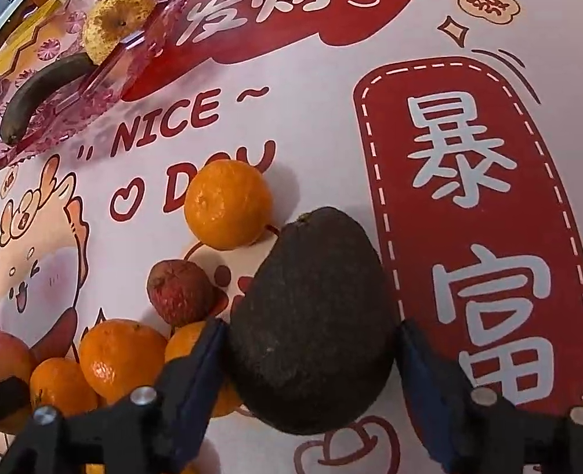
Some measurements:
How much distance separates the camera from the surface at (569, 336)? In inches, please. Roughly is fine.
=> 4 in
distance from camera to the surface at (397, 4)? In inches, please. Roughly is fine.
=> 8 in
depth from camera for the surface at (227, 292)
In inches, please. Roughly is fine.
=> 7 in
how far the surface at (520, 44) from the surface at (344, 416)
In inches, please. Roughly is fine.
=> 9 in
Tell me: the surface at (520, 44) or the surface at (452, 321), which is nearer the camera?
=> the surface at (452, 321)
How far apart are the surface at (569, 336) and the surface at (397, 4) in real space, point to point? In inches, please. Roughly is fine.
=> 9 in
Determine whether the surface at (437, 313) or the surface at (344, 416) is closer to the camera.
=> the surface at (344, 416)
